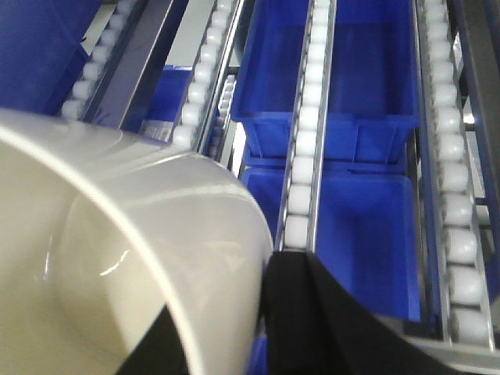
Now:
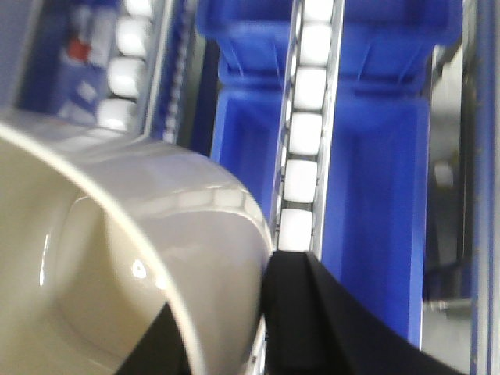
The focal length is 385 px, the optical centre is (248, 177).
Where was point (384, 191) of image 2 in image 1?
[385, 261]
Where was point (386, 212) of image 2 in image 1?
[388, 280]
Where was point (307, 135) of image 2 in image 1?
[305, 147]
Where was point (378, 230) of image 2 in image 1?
[382, 298]
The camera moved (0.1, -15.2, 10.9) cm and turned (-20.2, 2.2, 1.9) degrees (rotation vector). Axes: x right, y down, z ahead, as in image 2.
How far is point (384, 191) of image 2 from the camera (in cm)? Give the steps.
Match in image 1: (385, 261)
Lens distortion: small
Corrected for the turn = (385, 261) rotated by (20.2, -2.2, -1.9) degrees = (367, 119)
Disparity in y = 119 - 191 = -72 px
Pixels from centre = 119 - 177 = -58 px
Depth = (focal length * move down - pixels from centre * move ahead) / disparity = (385 * (-15.2) - (-58) * 10.9) / (-72) = (-5852 - (-632.2)) / (-72) = -5219.8 / (-72) = 72.5 cm
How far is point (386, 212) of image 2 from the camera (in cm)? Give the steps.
Match in image 1: (388, 280)
Lens distortion: small
Corrected for the turn = (388, 280) rotated by (20.2, -2.2, -1.9) degrees = (369, 137)
Disparity in y = 137 - 212 = -75 px
Pixels from centre = 137 - 177 = -40 px
Depth = (focal length * move down - pixels from centre * move ahead) / disparity = (385 * (-15.2) - (-40) * 10.9) / (-75) = (-5852 - (-436)) / (-75) = -5416 / (-75) = 72.2 cm
